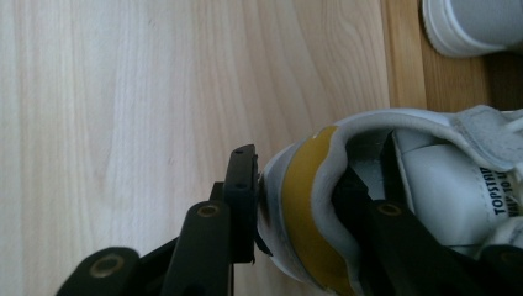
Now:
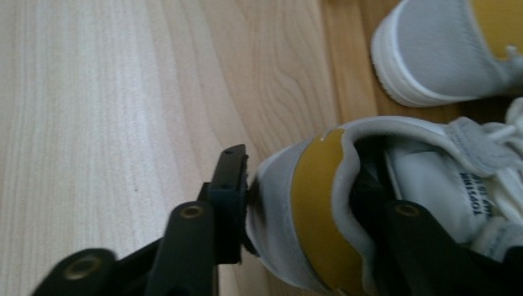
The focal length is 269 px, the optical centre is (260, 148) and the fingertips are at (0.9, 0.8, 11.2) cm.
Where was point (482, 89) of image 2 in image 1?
[517, 38]
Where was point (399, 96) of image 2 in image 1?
[442, 46]
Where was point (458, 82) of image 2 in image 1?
[499, 28]
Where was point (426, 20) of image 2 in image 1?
out of view
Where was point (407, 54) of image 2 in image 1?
[459, 6]
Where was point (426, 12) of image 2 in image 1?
out of view
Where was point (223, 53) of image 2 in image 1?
out of view
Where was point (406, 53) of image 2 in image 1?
[458, 5]
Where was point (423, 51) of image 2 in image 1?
[475, 2]
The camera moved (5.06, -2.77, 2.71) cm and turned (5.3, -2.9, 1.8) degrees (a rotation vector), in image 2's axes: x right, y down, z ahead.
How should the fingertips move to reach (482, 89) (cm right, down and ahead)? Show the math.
In image 1: (517, 38)
Lens distortion: small
With the camera's turn undone = (517, 38) rotated by (-5.3, 2.9, -1.8) degrees = (531, 53)
Parallax in x = 531 - 482 = 49 px
Pixels from centre = 531 - 260 = 271 px
Depth = (focal length * move right - pixels from centre * move ahead) / parallax = (269 * 5.06 - 271 * 2.71) / 49 = (1361.14 - 734.41) / 49 = 626.73 / 49 = 12.8 cm
Right of the camera: about 10.7 cm
Down from the camera: about -2.9 cm
From the fingertips = (right, down, depth) - fingertips = (10.7, -2.9, 12.8) - (0.9, 0.8, 11.2) = (9.8, -3.7, 1.6) cm
Would closing now pinch that exact spot? no
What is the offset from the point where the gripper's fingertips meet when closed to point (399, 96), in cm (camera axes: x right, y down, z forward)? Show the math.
In image 1: (442, 46)
Lens distortion: small
With the camera's turn undone = (442, 46) rotated by (-5.3, 2.9, -1.8) degrees = (453, 65)
Parallax in x = 453 - 399 = 54 px
Pixels from centre = 453 - 260 = 193 px
Depth = (focal length * move right - pixels from centre * move ahead) / parallax = (269 * 5.06 - 193 * 2.71) / 54 = (1361.14 - 523.03) / 54 = 838.11 / 54 = 15.5 cm
Right of the camera = (x - centre x) * depth / focal length = (399 - 260) * 15.5 / 269 = 8.0 cm
Down from the camera = (y - centre y) * depth / focal length = (96 - 148) * 15.5 / 269 = -3.0 cm
From the fingertips = (right, down, depth) - fingertips = (8.0, -3.0, 15.5) - (0.9, 0.8, 11.2) = (7.1, -3.8, 4.3) cm
Would closing now pinch that exact spot? no
